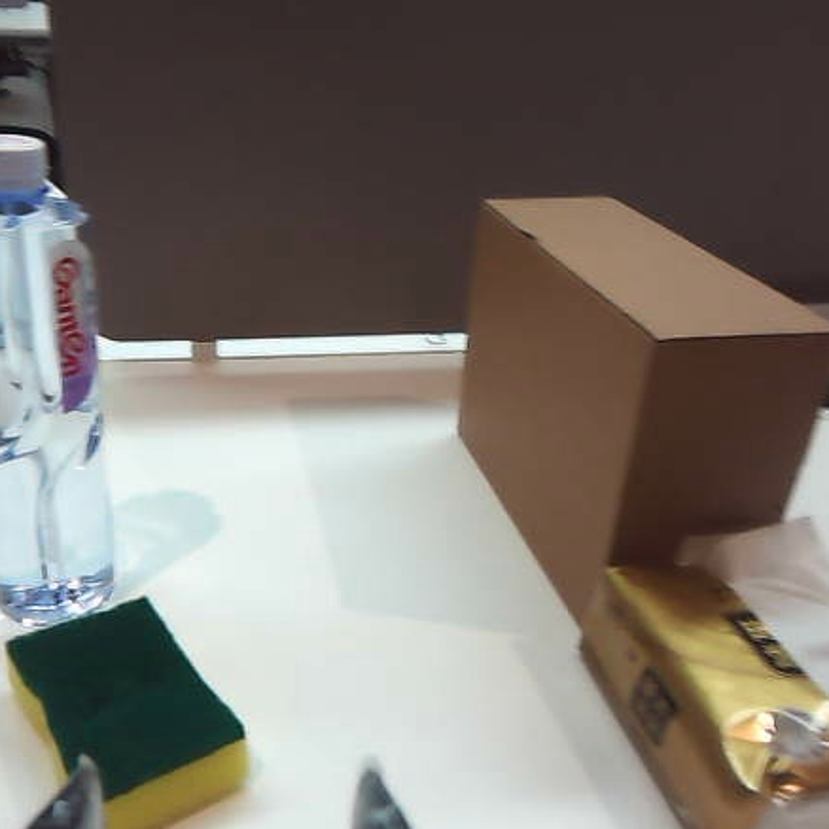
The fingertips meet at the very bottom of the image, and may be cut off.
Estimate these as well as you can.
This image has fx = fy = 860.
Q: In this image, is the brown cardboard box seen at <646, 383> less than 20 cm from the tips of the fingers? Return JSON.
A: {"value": false}
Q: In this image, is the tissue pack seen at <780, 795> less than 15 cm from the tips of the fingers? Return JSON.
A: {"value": false}
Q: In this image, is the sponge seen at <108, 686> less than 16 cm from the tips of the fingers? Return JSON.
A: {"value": false}
